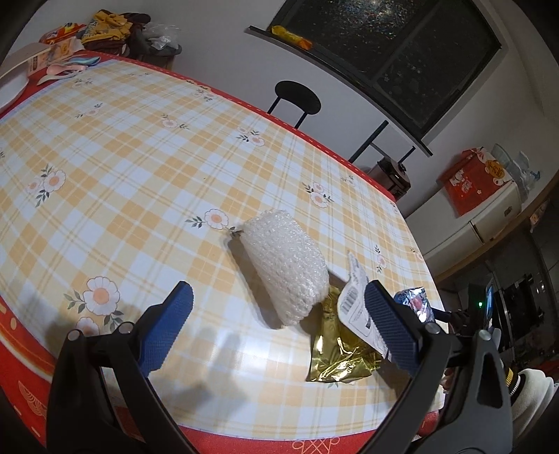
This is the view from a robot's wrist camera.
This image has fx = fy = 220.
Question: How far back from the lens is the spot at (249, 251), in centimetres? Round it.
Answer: 22

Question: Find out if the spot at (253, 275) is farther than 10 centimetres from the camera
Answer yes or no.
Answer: Yes

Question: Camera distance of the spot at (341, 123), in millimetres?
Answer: 1282

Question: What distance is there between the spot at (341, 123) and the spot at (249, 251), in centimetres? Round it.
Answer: 134

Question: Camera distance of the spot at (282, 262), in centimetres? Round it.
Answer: 21

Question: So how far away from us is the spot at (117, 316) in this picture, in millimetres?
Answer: 139

